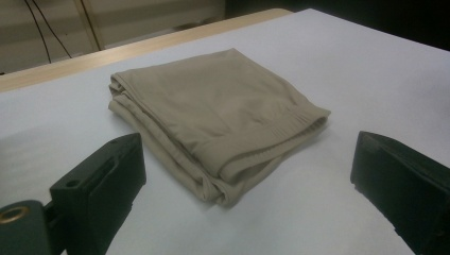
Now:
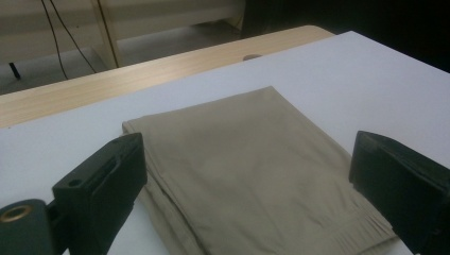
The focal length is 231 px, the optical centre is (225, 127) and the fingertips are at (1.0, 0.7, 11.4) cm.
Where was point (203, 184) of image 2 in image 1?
[173, 105]
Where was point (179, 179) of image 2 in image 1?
[155, 102]
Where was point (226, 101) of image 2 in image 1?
[194, 57]
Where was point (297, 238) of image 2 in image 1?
[241, 128]
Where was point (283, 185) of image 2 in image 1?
[236, 104]
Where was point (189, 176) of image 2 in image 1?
[163, 101]
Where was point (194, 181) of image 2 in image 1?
[167, 103]
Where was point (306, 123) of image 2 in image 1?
[258, 68]
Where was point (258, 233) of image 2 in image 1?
[212, 127]
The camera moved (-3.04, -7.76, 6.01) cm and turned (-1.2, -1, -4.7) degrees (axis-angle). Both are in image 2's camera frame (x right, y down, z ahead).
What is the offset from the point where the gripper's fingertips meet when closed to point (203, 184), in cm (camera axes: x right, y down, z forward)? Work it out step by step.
Same point in image 1: (173, 105)
Lens distortion: small
Corrected for the turn = (173, 105) rotated by (1.2, 1, 4.7) degrees = (179, 96)
Disparity in y = 96 − 184 = -88 px
Pixels from centre = 96 − 127 = -31 px
Depth = (focal length × move down − pixels from centre × move ahead) ÷ disparity = (231 × (-7.76) − (-31) × 6.01) ÷ (-88) = (-1792.56 − (-186.31)) ÷ (-88) = -1606.25 ÷ (-88) = 18.3 cm
Right of the camera = (x − centre x) × depth ÷ focal length = (203 − 225) × 18.3 ÷ 231 = -1.7 cm
Down from the camera = (y − centre y) × depth ÷ focal length = (184 − 127) × 18.3 ÷ 231 = 4.5 cm
From the fingertips = (right, down, depth) − fingertips = (-1.7, 4.5, 18.3) − (1.0, 0.7, 11.4) = (-2.7, 3.8, 6.9) cm
Would the fingertips close on that exact spot? no
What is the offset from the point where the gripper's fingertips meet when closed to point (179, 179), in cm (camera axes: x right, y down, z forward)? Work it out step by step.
Same point in image 1: (155, 102)
Lens distortion: small
Corrected for the turn = (155, 102) rotated by (1.2, 1, 4.7) degrees = (162, 92)
Disparity in y = 92 − 179 = -87 px
Pixels from centre = 92 − 127 = -35 px
Depth = (focal length × move down − pixels from centre × move ahead) ÷ disparity = (231 × (-7.76) − (-35) × 6.01) ÷ (-87) = (-1792.56 − (-210.35)) ÷ (-87) = -1582.21 ÷ (-87) = 18.2 cm
Right of the camera = (x − centre x) × depth ÷ focal length = (179 − 225) × 18.2 ÷ 231 = -3.6 cm
Down from the camera = (y − centre y) × depth ÷ focal length = (179 − 127) × 18.2 ÷ 231 = 4.1 cm
From the fingertips = (right, down, depth) − fingertips = (-3.6, 4.1, 18.2) − (1.0, 0.7, 11.4) = (-4.6, 3.4, 6.8) cm
Would the fingertips close on that exact spot? no
